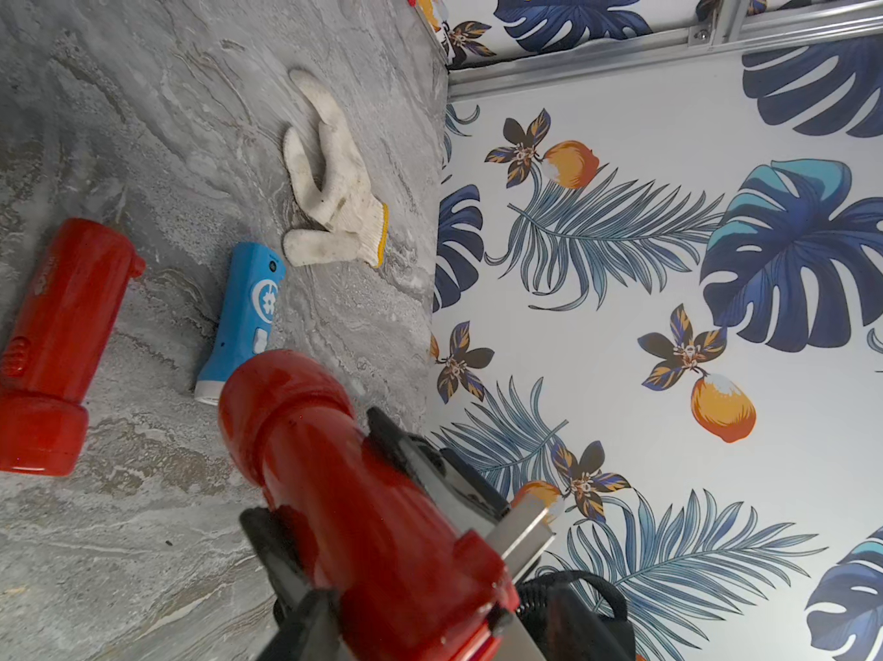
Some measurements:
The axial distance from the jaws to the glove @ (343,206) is 382 mm.
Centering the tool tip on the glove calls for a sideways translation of 98 mm to the left.
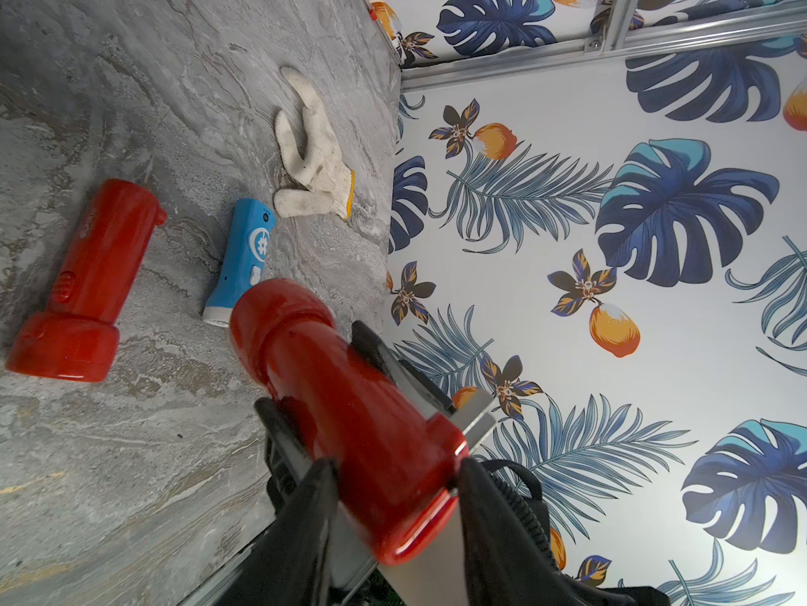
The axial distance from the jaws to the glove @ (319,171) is 372 mm.
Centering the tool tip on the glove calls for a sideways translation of 97 mm to the left.
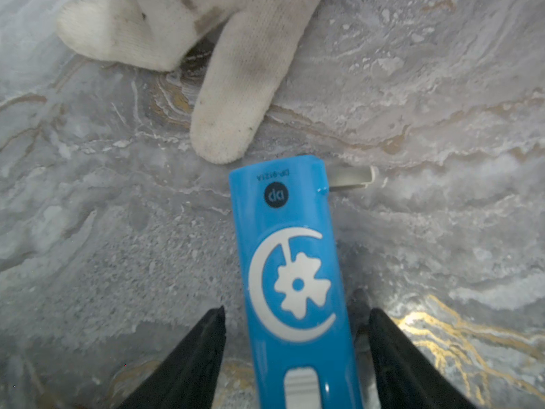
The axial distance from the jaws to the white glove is 64 mm.
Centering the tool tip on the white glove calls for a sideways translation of 72 mm to the left.
